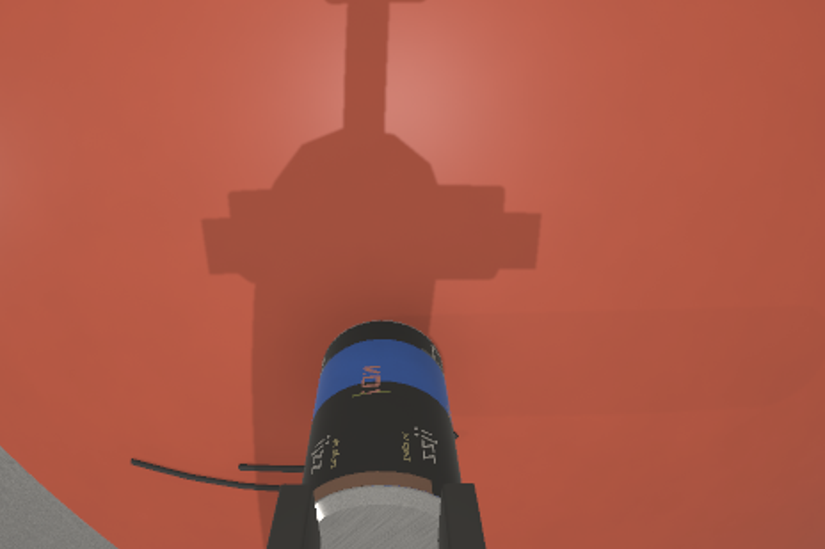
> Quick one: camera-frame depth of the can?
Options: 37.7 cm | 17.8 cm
17.8 cm
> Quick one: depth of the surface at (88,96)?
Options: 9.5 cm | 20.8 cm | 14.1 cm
20.8 cm
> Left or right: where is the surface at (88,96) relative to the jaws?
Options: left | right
left
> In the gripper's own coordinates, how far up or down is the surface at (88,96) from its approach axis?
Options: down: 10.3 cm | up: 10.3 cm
up: 10.3 cm
